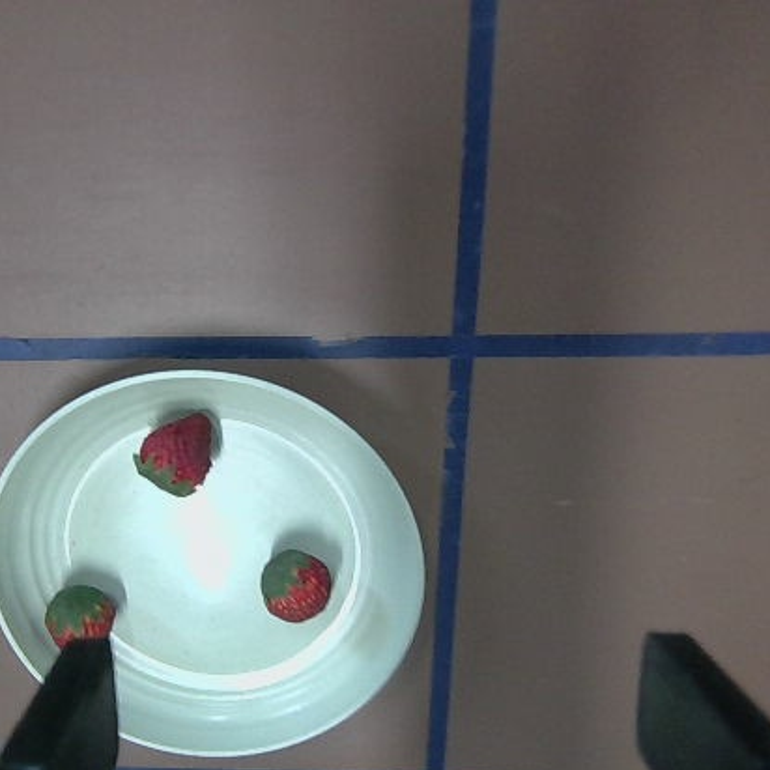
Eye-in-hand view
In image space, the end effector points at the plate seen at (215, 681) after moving down.
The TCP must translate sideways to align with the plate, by 6.4 cm left.
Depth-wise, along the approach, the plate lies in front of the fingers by 24.6 cm.
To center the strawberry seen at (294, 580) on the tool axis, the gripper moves 2.4 cm left and 6.4 cm down.
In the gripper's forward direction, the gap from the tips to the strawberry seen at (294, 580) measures 21.0 cm.
